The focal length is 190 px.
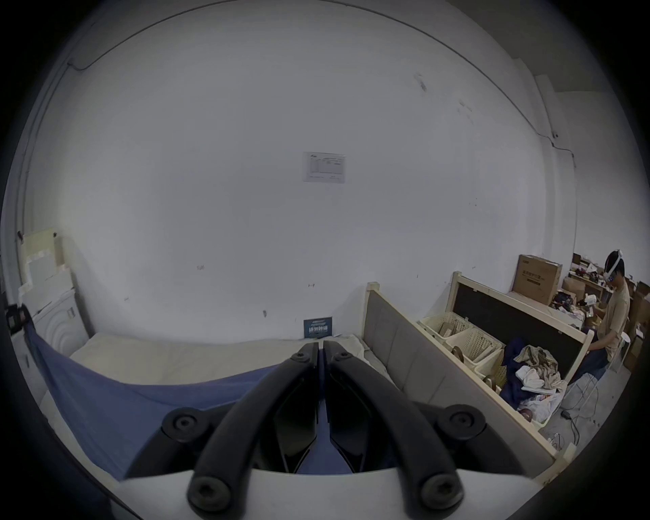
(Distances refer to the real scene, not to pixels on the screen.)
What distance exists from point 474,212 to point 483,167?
46.2cm

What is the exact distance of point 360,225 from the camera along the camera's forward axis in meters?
1.047

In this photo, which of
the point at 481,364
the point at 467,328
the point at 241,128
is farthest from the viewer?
the point at 467,328

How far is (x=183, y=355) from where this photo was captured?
31.00 inches

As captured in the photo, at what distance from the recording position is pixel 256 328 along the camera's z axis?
1033 millimetres

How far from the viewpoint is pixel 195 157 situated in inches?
29.52

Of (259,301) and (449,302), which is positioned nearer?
(259,301)

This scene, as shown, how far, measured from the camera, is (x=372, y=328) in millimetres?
969

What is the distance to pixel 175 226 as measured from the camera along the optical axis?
80.3cm

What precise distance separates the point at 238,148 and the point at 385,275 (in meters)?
1.108

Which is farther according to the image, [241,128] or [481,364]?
[481,364]

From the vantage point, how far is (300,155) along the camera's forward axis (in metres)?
0.884

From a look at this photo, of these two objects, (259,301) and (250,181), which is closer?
(250,181)

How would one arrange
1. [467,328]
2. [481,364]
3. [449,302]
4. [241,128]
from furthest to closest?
[449,302] > [467,328] > [481,364] > [241,128]

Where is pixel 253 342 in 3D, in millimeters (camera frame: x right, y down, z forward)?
(-419, 479, 1011)

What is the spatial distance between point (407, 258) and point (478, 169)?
1099 millimetres

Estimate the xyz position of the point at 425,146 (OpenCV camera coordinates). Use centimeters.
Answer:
(66.5, -76.1, 102.8)

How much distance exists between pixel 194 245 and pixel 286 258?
0.507 metres

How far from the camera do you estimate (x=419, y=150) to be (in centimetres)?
102.5

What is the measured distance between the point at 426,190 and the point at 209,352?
163.9cm

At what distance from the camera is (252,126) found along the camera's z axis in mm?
784

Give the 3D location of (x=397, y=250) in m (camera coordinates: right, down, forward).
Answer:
(0.446, -0.065, 1.142)

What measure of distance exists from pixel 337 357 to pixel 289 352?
99.1 cm
